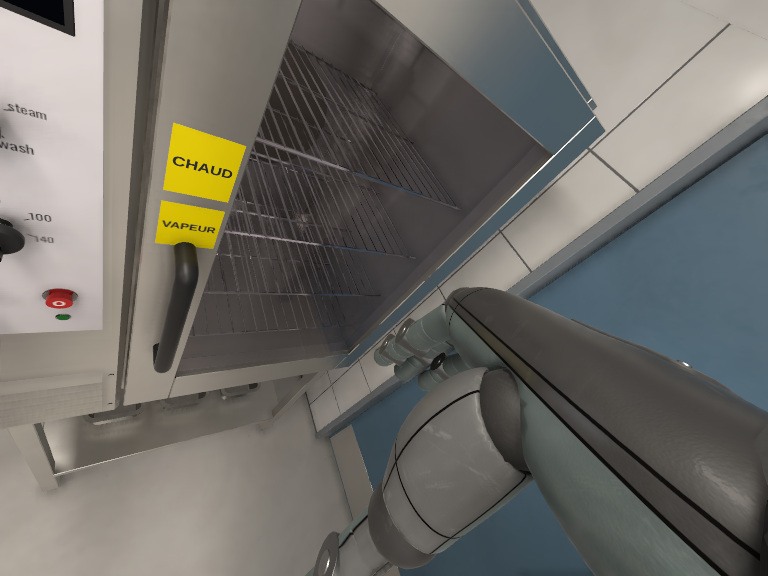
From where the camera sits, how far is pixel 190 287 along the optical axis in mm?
387

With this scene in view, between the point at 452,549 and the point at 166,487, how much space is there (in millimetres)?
1201

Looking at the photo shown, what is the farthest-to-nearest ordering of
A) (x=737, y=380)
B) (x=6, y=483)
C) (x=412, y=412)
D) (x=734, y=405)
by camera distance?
(x=6, y=483), (x=737, y=380), (x=412, y=412), (x=734, y=405)

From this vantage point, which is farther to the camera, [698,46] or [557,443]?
[698,46]

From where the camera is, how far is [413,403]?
1304mm

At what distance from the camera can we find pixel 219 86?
27.4 centimetres

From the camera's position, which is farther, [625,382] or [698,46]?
[698,46]

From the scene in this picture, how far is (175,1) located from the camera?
0.728ft

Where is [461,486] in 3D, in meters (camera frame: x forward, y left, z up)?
(0.079, -0.020, -0.052)

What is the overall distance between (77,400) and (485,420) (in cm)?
82.9

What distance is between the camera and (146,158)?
344 millimetres

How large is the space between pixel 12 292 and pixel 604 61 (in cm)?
122.4

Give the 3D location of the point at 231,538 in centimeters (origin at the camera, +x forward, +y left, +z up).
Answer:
(130.7, 65.8, -108.1)

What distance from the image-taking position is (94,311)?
432 millimetres

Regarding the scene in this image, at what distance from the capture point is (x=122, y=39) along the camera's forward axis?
0.227 m

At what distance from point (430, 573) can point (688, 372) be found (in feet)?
5.274

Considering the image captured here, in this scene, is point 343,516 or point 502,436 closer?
point 502,436

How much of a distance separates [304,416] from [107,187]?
1.737 meters

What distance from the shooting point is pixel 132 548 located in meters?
1.140

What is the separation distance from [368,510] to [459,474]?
45mm

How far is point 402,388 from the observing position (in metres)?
1.356

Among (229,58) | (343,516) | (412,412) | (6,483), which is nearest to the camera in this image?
(412,412)

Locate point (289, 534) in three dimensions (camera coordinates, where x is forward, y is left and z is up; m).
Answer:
(1.426, 0.445, -1.160)
